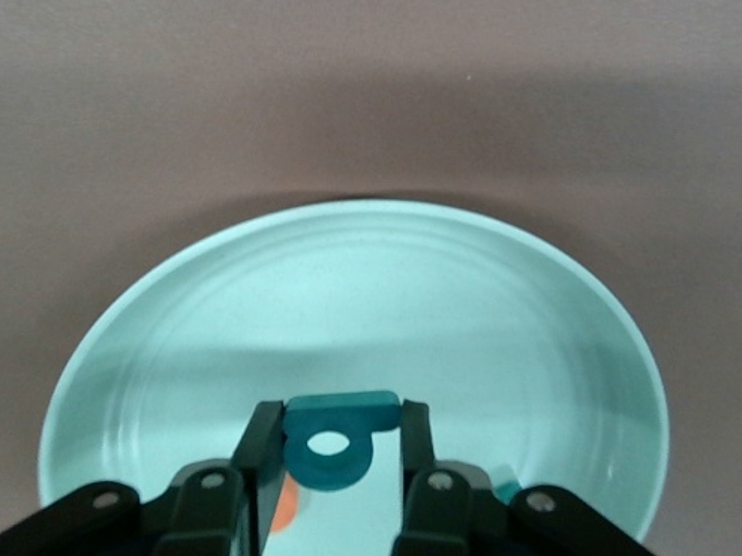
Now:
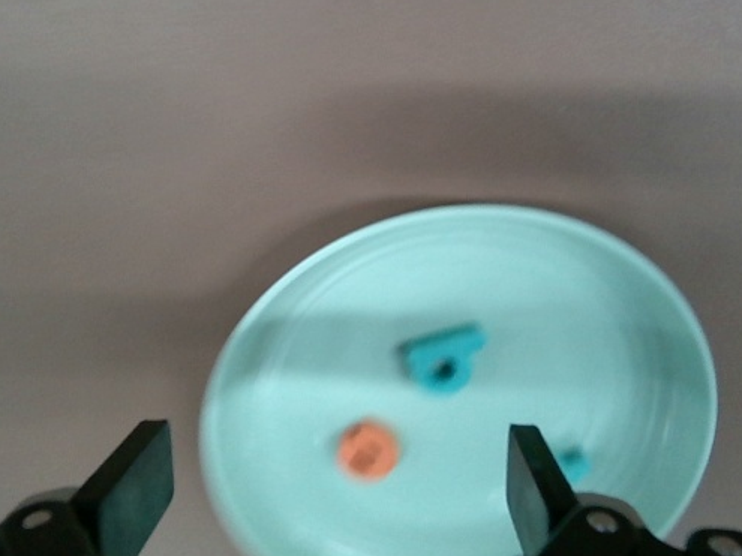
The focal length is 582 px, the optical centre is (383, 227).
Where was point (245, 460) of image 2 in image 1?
hidden
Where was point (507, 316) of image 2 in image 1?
[421, 336]
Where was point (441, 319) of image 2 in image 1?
[340, 342]
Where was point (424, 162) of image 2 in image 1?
[309, 148]
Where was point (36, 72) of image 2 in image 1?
out of view
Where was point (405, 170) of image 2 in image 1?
[285, 158]
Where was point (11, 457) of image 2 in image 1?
out of view
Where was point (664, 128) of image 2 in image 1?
[603, 102]
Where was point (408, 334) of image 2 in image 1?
[300, 362]
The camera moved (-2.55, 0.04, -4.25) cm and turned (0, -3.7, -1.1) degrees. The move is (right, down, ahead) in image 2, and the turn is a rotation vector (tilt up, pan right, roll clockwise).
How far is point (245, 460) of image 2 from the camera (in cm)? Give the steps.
Same point in image 1: hidden, so can't triangulate
Depth by eye ≈ 23.7 cm
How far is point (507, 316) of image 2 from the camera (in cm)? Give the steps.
Same point in image 1: (421, 336)
Lens distortion: small
Without the rotation = (421, 336) rotated by (0, 3.7, 1.1) degrees = (457, 338)
Disparity in x = 457 - 507 = -50 px
Pixels from centre = 457 - 383 = 74 px
Depth = (focal length * move right - pixels from centre * move ahead) / disparity = (582 * (-2.55) - 74 * (-4.25)) / (-50) = (-1484.1 - (-314.5)) / (-50) = -1169.6 / (-50) = 23.4 cm
